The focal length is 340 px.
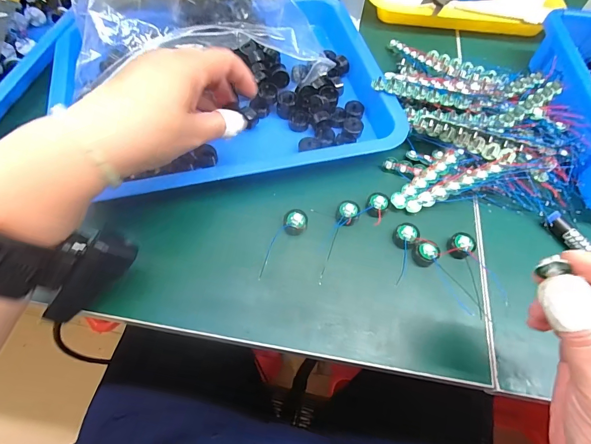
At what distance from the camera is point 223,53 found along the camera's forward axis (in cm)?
24.7

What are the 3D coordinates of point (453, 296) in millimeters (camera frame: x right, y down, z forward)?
(130, 62, 284)

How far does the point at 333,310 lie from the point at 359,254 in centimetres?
5.7

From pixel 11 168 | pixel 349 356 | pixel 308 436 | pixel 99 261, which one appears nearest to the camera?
pixel 11 168

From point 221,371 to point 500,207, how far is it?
0.420m

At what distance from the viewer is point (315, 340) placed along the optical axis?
263mm

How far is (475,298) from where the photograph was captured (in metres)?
0.282

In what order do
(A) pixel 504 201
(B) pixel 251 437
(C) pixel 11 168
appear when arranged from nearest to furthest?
(C) pixel 11 168
(A) pixel 504 201
(B) pixel 251 437

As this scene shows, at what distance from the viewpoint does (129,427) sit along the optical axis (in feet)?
1.261

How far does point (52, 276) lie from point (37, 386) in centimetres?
69.6

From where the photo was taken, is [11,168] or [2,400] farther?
[2,400]

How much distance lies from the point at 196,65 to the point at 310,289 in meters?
0.186

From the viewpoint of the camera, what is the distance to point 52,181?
7.34 inches

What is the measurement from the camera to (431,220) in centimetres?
32.0

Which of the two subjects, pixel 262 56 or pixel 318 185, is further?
pixel 262 56

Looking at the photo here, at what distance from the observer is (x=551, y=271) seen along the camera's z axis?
0.567 ft

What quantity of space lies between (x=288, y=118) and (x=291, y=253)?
15.1 centimetres

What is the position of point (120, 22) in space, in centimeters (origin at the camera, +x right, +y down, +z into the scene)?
(-16.4, -18.6, 32.1)

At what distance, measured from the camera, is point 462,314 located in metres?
0.276

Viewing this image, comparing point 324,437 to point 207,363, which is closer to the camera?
point 324,437

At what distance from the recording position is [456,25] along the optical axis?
0.438 metres

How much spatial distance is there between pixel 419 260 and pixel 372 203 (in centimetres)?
6.5

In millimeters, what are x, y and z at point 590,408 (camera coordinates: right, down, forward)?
(138, 87, 161)
